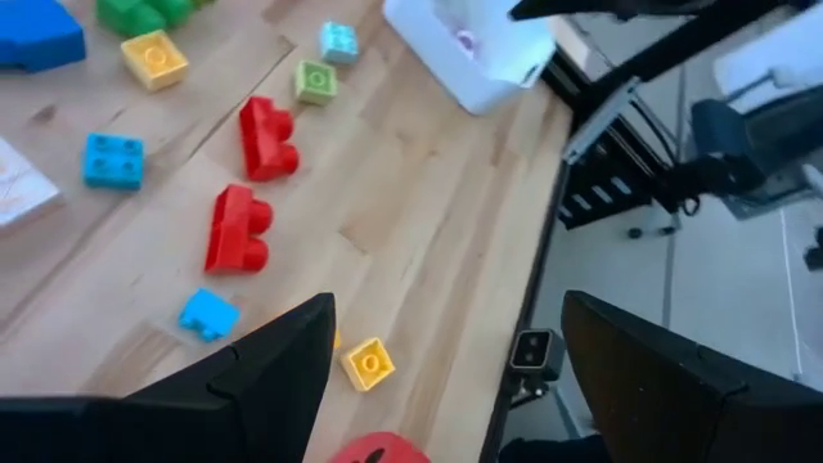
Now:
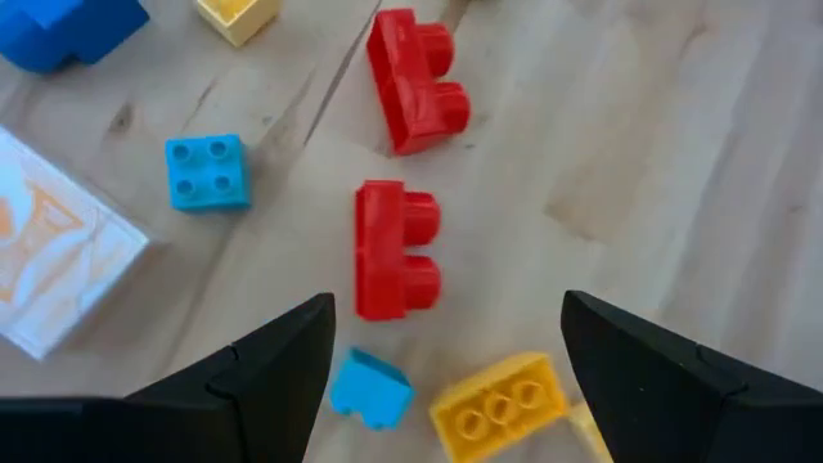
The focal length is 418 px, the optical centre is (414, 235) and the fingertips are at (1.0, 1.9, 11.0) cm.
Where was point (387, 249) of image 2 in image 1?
[236, 227]
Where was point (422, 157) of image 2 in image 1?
[264, 185]
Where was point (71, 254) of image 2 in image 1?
out of view
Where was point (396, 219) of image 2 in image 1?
[245, 211]
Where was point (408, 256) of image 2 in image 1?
[249, 236]
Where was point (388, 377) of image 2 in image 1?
[226, 303]
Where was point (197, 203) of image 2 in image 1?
[104, 176]
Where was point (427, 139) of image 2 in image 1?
[271, 171]
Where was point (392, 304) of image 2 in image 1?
[234, 263]
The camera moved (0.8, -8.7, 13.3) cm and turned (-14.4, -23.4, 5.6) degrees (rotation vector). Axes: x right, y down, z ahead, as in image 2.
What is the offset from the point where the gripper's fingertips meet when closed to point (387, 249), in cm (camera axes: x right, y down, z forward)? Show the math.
Same point in image 1: (236, 227)
Lens distortion: small
Without the rotation = (236, 227) rotated by (14.4, 23.4, -5.6) degrees = (409, 132)
Shift in y = 132 - 249 = -117 px
Pixels from centre = 132 - 235 = -103 px
Depth = (focal length * move down - pixels from centre * move ahead) / shift = (418 * (-8.7) - (-103) * 13.3) / (-117) = (-3636.6 - (-1369.9)) / (-117) = -2266.7 / (-117) = 19.4 cm
Right of the camera = (x - centre x) * depth / focal length = (387 - 414) * 19.4 / 418 = -1.3 cm
Down from the camera = (y - centre y) * depth / focal length = (249 - 235) * 19.4 / 418 = 0.6 cm
From the fingertips = (right, down, depth) - fingertips = (-1.3, 0.6, 19.4) - (1.0, 1.9, 11.0) = (-2.3, -1.3, 8.4) cm
Would closing now pinch that exact spot? no
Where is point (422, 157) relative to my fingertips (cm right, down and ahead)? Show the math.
Same point in image 1: (264, 185)
Lens distortion: small
Without the rotation = (264, 185) rotated by (14.4, 23.4, -5.6) degrees = (429, 85)
Shift in y = 85 - 157 = -72 px
Pixels from centre = 85 - 235 = -150 px
Depth = (focal length * move down - pixels from centre * move ahead) / shift = (418 * (-8.7) - (-150) * 13.3) / (-72) = (-3636.6 - (-1995)) / (-72) = -1641.6 / (-72) = 22.8 cm
Right of the camera = (x - centre x) * depth / focal length = (422 - 414) * 22.8 / 418 = 0.4 cm
Down from the camera = (y - centre y) * depth / focal length = (157 - 235) * 22.8 / 418 = -4.3 cm
From the fingertips = (right, down, depth) - fingertips = (0.4, -4.3, 22.8) - (1.0, 1.9, 11.0) = (-0.6, -6.2, 11.8) cm
Would closing now pinch that exact spot? no
